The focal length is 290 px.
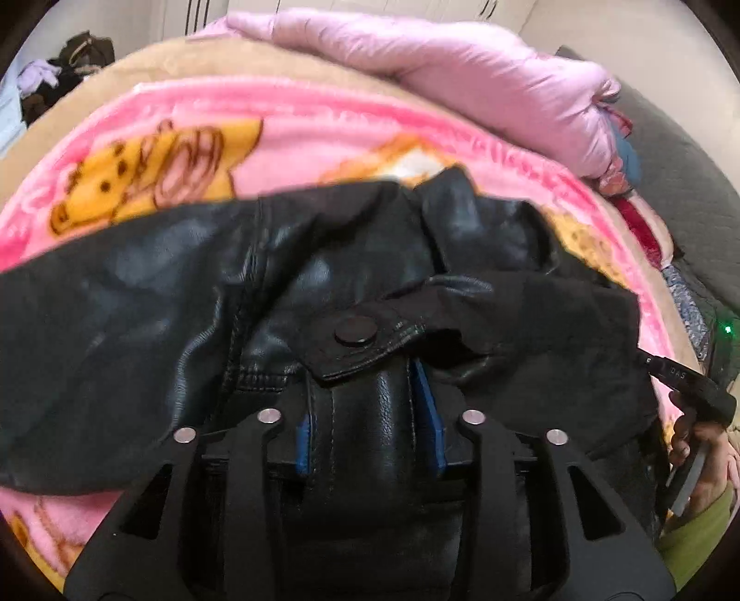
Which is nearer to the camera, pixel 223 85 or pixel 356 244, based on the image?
pixel 356 244

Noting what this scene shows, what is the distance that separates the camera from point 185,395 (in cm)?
9.4

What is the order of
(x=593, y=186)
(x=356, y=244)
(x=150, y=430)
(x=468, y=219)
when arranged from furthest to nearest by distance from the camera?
(x=593, y=186)
(x=468, y=219)
(x=356, y=244)
(x=150, y=430)

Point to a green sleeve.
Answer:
(694,541)

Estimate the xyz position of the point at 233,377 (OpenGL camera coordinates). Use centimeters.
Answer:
(-6.3, -3.8, -11.7)

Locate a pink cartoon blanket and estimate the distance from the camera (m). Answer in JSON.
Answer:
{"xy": [301, 139], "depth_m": 0.252}

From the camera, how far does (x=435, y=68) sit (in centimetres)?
49.9

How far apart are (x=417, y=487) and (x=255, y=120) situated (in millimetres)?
309

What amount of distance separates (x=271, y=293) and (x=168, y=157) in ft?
0.612

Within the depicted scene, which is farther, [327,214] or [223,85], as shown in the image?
[223,85]

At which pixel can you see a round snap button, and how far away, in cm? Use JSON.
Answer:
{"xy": [356, 331], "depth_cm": 10.9}

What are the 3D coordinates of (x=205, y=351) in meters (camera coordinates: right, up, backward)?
(-0.071, -0.025, -0.107)

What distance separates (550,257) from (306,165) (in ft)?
0.815

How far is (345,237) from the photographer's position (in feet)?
0.577

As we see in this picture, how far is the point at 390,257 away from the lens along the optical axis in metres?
0.190

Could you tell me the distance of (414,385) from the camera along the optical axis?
0.102 meters

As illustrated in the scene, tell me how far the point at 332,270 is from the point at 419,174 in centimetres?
18.8

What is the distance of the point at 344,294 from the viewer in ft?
0.544

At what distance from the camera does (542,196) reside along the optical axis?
0.389 m

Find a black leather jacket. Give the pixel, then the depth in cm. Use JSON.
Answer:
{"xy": [185, 301], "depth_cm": 11.8}

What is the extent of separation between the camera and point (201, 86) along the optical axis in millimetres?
299
